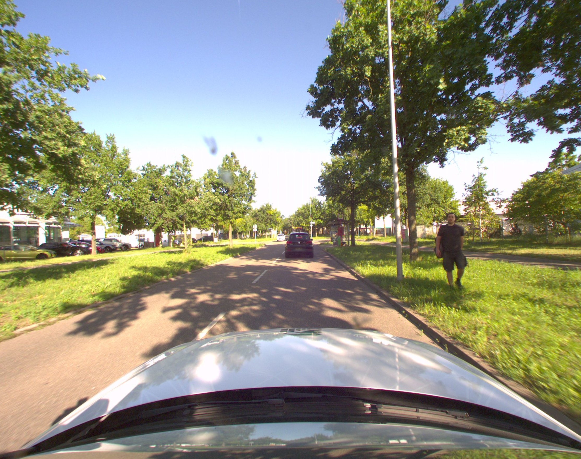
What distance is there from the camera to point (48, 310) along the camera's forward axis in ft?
19.0

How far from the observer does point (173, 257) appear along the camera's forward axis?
1780 cm

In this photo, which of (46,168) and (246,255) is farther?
(246,255)

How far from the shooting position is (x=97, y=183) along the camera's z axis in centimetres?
952

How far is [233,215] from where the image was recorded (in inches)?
1139

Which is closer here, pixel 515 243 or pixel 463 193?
pixel 515 243

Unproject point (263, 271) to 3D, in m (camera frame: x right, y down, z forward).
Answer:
(-1.11, 1.71, 10.44)

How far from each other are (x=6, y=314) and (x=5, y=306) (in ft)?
3.54

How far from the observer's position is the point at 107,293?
729 centimetres

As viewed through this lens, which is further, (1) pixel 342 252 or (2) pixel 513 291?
(1) pixel 342 252

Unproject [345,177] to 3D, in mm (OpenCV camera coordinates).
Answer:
(4699, -4375, 21468)

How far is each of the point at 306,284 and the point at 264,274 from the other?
8.71 feet

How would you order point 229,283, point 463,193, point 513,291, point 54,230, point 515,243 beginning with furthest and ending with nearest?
point 54,230 → point 463,193 → point 515,243 → point 229,283 → point 513,291

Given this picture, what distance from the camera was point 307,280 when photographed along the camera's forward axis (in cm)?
837

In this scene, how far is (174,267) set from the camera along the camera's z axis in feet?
40.4

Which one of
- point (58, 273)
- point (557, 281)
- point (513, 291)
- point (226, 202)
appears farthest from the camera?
point (226, 202)

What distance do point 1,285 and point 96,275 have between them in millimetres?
2511

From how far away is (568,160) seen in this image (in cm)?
2670

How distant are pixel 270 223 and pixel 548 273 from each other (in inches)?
2444

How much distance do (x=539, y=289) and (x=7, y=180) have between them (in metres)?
13.0

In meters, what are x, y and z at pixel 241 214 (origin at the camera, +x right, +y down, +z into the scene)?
(-5.58, -1.67, 29.67)

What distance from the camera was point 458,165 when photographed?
36.4 feet

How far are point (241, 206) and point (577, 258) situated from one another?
85.9ft
